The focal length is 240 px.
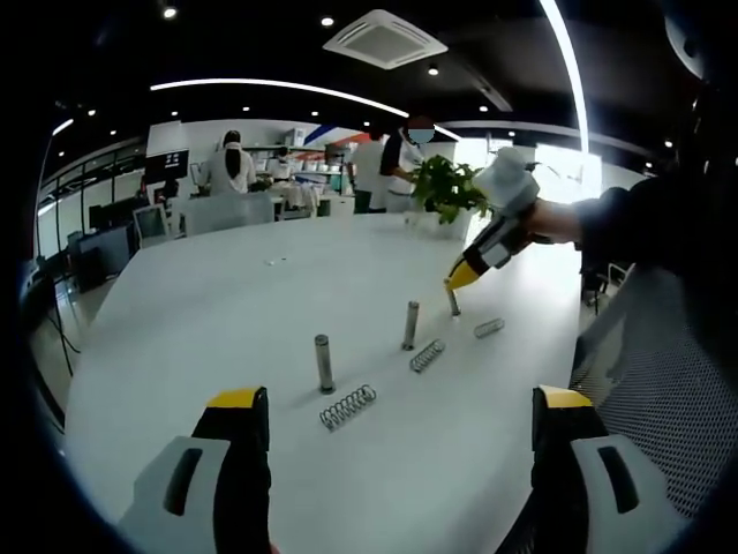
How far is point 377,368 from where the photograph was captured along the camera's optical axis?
24.3 cm

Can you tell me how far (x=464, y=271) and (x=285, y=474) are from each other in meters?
0.288

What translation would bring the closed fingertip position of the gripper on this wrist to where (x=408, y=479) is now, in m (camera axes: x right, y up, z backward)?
(0.012, -0.080, -0.015)

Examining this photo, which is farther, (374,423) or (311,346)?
(311,346)

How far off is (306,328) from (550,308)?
0.443 metres

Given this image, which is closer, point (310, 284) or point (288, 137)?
point (310, 284)

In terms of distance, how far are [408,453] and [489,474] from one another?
67mm

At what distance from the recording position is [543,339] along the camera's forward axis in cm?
30.6

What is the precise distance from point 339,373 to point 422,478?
0.132 m

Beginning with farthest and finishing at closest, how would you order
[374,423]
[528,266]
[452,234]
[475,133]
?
[475,133] > [452,234] > [528,266] > [374,423]

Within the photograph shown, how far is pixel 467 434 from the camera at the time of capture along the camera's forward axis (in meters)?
0.169

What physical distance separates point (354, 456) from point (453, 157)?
5648 millimetres

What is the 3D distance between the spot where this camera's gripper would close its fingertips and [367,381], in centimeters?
11.8

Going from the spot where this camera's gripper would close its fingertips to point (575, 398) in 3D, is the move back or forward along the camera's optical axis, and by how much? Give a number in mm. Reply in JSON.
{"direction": "back", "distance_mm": 41}

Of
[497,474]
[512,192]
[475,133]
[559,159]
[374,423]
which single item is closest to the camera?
[497,474]

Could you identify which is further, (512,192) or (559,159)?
(559,159)

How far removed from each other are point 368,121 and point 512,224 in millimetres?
5286

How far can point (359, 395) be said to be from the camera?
0.206 metres

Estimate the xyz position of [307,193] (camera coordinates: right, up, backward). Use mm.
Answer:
(-856, 964, -2407)

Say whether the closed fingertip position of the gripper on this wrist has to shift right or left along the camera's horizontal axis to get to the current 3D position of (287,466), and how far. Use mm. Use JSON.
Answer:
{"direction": "left", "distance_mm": 74}

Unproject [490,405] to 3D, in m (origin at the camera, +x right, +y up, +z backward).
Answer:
(0.100, -0.118, -0.199)

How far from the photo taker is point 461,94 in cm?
321.9

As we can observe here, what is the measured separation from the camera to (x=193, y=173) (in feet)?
8.200

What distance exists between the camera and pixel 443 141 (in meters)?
4.782

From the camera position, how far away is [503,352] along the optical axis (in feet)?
0.911

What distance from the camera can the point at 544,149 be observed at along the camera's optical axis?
3.291 metres

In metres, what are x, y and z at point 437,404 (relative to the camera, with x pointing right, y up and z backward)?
(0.047, -0.112, -0.201)
